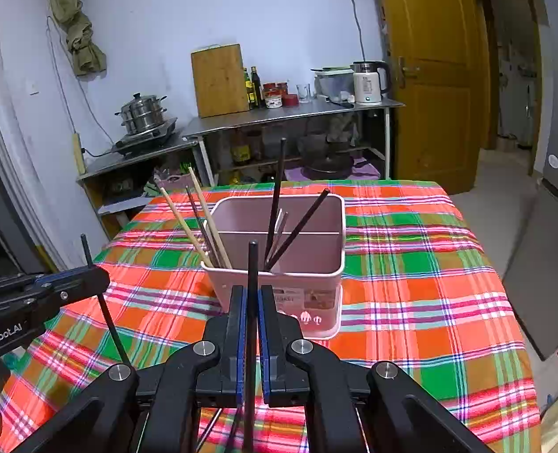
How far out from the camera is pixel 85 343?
312 millimetres

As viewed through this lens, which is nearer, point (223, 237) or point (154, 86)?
point (223, 237)

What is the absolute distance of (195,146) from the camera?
1266 mm

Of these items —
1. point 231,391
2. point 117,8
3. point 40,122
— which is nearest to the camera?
point 231,391

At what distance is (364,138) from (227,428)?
1.742m

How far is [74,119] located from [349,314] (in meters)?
1.695

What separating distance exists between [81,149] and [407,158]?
1.949m

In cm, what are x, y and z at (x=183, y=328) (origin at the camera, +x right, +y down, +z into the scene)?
(-12.8, 14.0, 33.9)

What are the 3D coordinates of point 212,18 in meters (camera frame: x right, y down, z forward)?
(-0.369, -1.287, 1.284)

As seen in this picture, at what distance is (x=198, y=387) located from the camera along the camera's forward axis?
62mm

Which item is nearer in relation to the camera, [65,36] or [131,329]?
[131,329]

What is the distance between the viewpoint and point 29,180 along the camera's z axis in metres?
0.873

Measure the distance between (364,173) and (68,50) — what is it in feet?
6.545

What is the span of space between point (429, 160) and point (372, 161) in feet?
1.459

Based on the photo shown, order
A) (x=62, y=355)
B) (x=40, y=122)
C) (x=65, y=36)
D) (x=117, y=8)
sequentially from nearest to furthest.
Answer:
1. (x=62, y=355)
2. (x=40, y=122)
3. (x=65, y=36)
4. (x=117, y=8)

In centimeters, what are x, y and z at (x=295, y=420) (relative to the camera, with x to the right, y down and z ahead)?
(2.2, 19.6, 22.5)

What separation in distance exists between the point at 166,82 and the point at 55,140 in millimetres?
795

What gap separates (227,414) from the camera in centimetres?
23.6

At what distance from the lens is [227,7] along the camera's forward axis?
1255mm

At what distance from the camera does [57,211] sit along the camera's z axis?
1.058m

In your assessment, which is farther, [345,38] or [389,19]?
[345,38]

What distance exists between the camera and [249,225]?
1.121 ft

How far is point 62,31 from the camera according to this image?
3.040 ft
